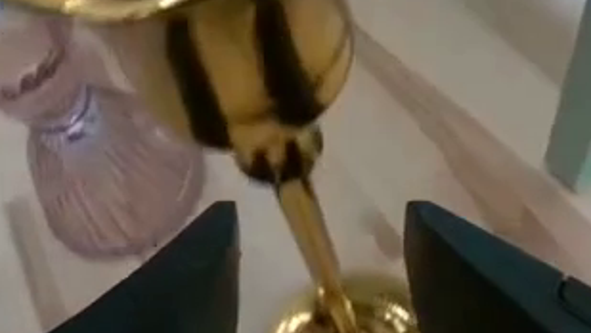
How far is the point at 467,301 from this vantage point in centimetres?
8.4

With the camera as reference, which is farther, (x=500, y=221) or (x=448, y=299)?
(x=500, y=221)

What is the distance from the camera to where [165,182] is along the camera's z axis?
0.815 feet

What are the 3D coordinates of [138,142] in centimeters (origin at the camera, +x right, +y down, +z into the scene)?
(-6.0, -0.9, 23.6)

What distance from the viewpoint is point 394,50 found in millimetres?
272

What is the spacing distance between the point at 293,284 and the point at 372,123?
0.073 m

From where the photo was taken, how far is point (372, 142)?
0.252m

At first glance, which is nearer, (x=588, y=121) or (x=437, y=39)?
(x=588, y=121)

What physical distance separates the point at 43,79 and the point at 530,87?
18.4 centimetres

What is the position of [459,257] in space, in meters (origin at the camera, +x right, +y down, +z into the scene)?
(0.022, 0.012, 0.086)

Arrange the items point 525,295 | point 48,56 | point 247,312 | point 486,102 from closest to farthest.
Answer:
point 525,295, point 48,56, point 247,312, point 486,102

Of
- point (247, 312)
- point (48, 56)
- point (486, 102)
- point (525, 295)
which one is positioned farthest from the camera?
point (486, 102)

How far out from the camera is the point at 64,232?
248mm

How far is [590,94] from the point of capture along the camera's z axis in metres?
0.181

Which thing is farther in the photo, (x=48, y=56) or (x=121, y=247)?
(x=121, y=247)

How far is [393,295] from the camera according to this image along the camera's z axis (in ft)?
0.709

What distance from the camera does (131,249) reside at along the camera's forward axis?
0.799 feet

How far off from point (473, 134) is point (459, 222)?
157 millimetres

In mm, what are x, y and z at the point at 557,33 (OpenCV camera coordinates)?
(111, -56, 263)

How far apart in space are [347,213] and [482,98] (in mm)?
74

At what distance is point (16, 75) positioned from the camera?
18.4 centimetres

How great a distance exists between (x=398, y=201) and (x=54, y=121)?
0.126 m

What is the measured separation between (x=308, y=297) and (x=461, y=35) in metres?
0.132
